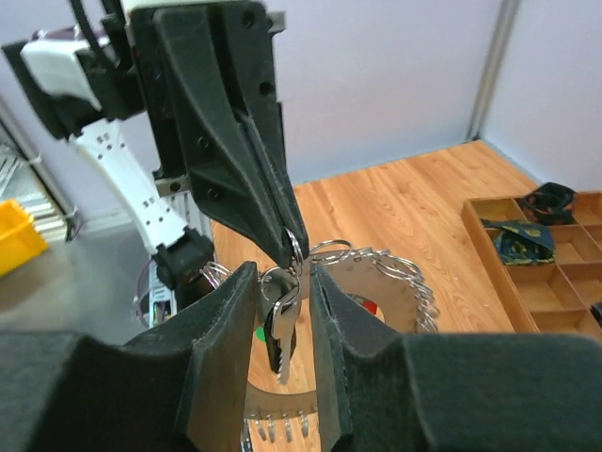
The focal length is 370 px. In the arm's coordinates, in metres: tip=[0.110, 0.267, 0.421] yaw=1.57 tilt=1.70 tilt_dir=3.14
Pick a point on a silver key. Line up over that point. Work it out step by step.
Silver key: at (287, 308)
Going straight down, the gripper lands at: (286, 303)
Gap right in the image ≈ 0.001 m
Gap up in the image ≈ 0.000 m
Image right, in the arm's axes = (cos(yaw), sin(yaw)) = (cos(1.57), sin(1.57)) = (0.001, 1.000)
Image up, in the arm's axes = (-sin(yaw), cos(yaw)) = (-1.000, 0.001)
Move = gap right × image right + gap up × image up = 0.001 × (0.001, 1.000) + 0.000 × (-1.000, 0.001) = (0.000, 0.001) m
Target = tip + move = (0.110, 0.267) + (0.000, 0.001) = (0.110, 0.268) m
Distance to move = √(0.000² + 0.001²) = 0.001 m
Already lined up (within 0.02 m)? 0.001 < 0.02, so yes
